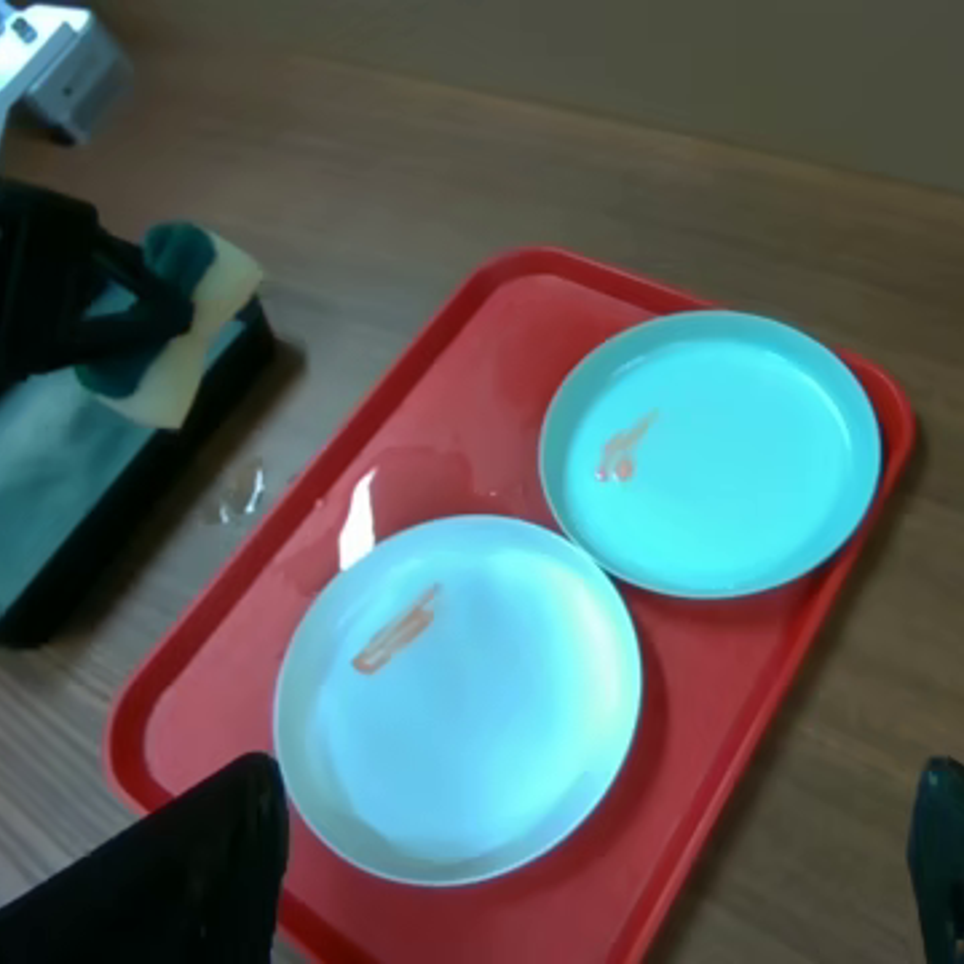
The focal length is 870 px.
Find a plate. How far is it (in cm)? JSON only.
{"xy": [459, 678], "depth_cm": 44.4}
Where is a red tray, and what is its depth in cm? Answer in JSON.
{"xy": [440, 432], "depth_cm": 52.9}
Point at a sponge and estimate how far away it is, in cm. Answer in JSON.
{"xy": [143, 384], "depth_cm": 37.4}
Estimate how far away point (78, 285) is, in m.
0.322
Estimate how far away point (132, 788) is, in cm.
43.4
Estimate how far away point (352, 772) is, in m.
0.426
